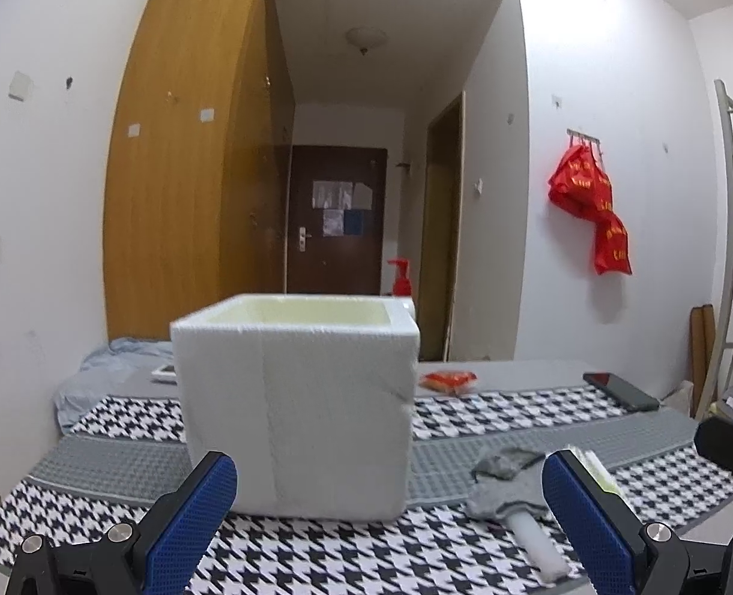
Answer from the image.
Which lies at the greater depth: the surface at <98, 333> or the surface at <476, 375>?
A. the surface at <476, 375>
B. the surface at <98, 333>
B
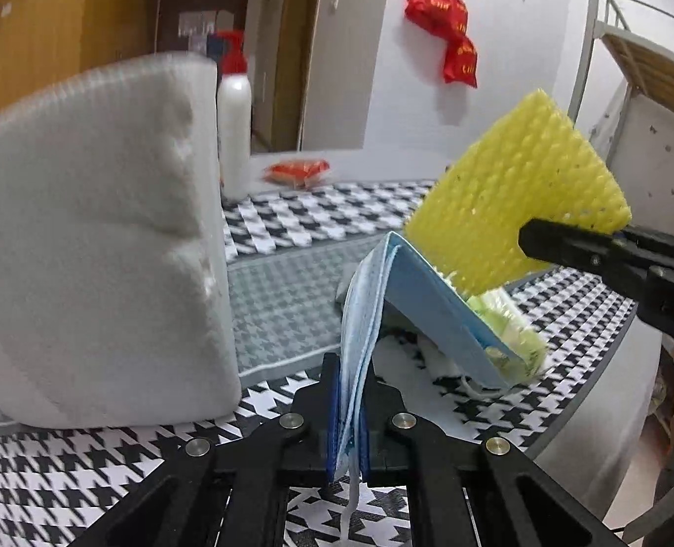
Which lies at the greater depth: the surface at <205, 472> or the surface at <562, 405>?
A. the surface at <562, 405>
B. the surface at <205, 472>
A
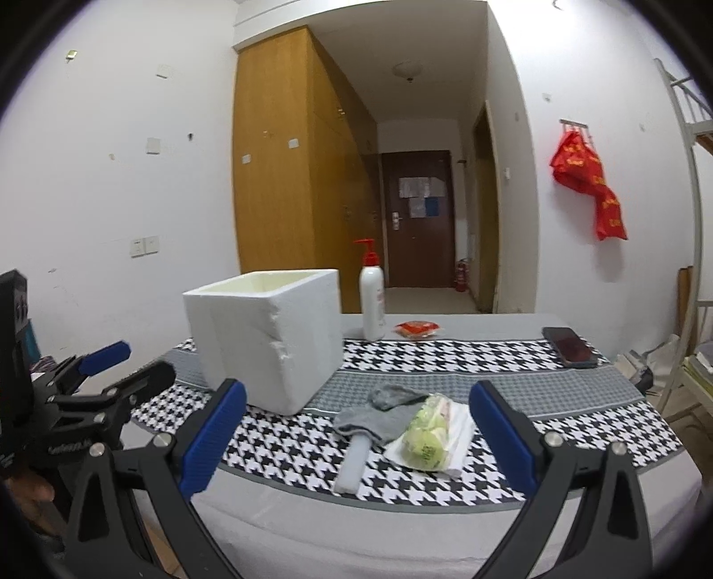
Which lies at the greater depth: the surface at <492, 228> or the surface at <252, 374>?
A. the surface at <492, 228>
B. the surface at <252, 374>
A
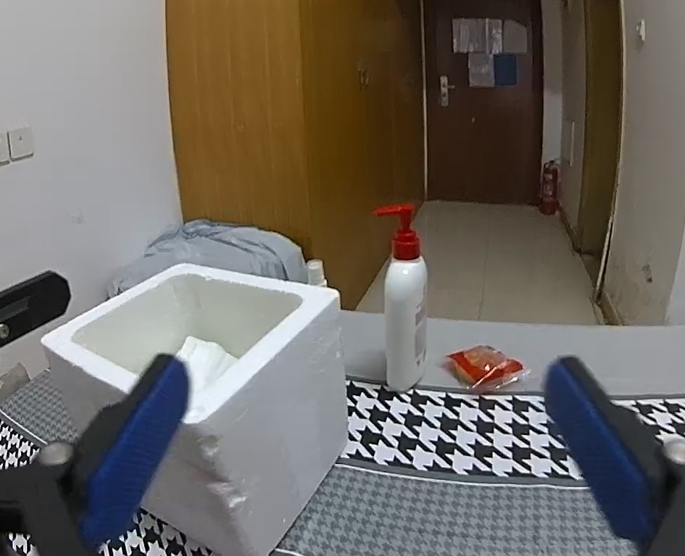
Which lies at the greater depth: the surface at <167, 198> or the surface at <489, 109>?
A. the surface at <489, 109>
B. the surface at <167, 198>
A
